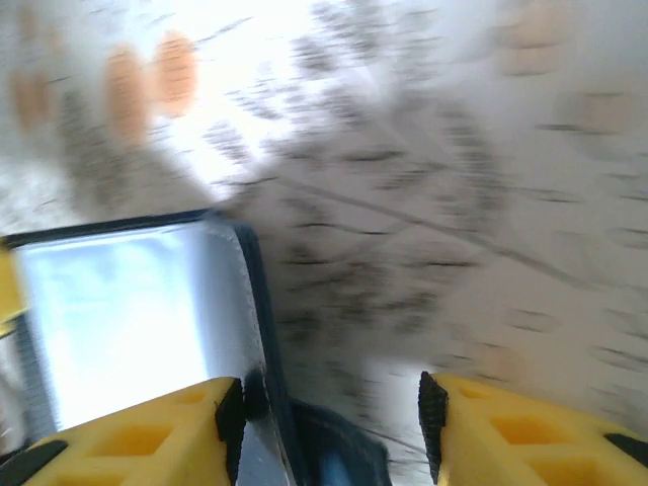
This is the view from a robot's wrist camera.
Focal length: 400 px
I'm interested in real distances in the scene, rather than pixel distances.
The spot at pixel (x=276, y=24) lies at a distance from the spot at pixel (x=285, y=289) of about seventy-eight millimetres.
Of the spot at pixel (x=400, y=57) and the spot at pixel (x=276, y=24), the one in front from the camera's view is the spot at pixel (x=400, y=57).
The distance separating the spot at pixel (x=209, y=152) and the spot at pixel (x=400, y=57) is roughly seventy-eight millimetres.
